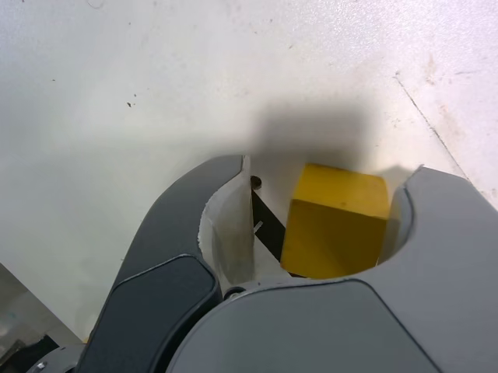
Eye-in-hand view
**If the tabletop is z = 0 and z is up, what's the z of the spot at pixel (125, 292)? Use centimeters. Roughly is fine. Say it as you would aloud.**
Eleven centimetres.

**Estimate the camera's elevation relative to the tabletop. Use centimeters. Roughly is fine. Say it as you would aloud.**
Fifteen centimetres.

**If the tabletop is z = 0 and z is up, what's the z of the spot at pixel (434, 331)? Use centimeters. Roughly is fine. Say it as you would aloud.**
Eleven centimetres.

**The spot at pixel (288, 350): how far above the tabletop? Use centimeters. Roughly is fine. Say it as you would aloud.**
Twelve centimetres.

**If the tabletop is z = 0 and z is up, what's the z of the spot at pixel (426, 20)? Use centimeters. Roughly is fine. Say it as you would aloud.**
Zero centimetres.

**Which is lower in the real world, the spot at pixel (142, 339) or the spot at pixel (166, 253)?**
The spot at pixel (166, 253).

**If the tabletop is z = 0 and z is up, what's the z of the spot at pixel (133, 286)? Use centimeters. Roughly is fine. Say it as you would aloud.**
Eleven centimetres.

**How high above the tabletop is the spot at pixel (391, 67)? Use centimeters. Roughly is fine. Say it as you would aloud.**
Zero centimetres.

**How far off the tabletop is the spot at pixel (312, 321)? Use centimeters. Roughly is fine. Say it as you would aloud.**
Eleven centimetres.

